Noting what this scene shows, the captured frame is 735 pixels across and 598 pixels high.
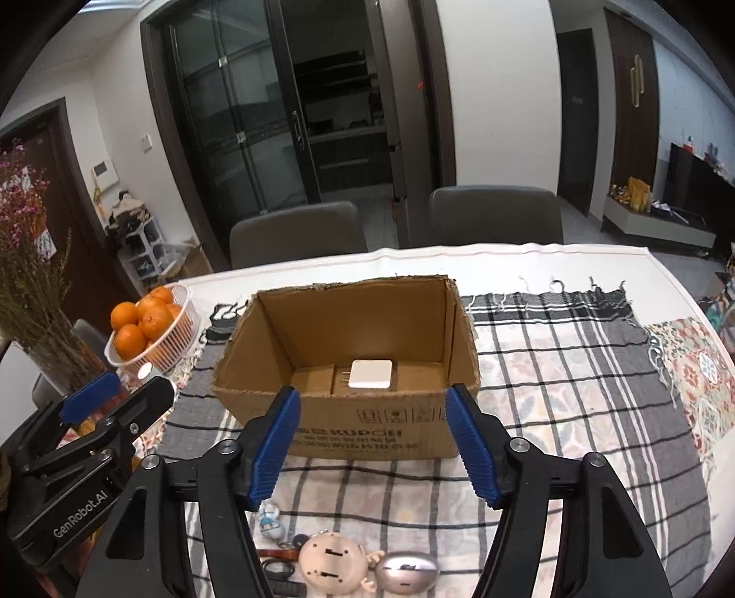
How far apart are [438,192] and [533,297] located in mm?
344

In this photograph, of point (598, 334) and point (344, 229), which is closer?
point (598, 334)

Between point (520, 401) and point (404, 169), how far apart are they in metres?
1.475

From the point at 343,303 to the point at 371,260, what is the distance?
0.319m

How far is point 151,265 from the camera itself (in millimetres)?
1425

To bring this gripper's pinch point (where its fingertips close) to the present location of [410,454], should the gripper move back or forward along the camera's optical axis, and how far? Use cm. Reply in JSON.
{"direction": "forward", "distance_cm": 14.4}

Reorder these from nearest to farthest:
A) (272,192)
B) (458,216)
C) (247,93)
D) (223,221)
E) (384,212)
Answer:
(458,216), (247,93), (272,192), (223,221), (384,212)

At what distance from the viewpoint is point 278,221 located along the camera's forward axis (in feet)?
2.161

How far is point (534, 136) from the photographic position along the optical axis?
102.3 cm

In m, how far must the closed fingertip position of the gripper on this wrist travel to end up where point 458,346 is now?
0.168

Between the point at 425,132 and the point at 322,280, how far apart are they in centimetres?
121.0

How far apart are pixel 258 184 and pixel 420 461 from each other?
5.328ft

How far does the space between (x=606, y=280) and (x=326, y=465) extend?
64.3cm

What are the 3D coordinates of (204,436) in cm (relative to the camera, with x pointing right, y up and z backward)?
(-25.1, -17.9, -34.5)

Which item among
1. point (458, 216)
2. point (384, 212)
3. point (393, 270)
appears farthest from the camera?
point (384, 212)

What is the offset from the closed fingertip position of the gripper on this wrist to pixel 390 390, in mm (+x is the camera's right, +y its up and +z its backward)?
(23, -58, -226)

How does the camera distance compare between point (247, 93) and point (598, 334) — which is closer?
point (598, 334)

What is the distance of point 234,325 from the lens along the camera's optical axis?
0.526 metres

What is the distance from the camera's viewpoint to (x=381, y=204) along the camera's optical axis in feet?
8.807

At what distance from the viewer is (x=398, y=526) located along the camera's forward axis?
0.240 meters

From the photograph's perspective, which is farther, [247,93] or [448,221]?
[247,93]

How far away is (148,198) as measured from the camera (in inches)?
51.24

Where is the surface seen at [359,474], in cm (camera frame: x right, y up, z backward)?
(-1.4, -18.2, -29.2)

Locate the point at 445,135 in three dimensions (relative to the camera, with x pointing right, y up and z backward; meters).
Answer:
(0.344, 0.846, -1.100)

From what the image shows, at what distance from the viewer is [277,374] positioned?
1.175 feet

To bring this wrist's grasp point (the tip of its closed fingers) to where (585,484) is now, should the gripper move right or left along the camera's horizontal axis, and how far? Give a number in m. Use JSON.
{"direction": "right", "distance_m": 0.055}

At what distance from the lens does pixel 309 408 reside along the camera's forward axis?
0.214m
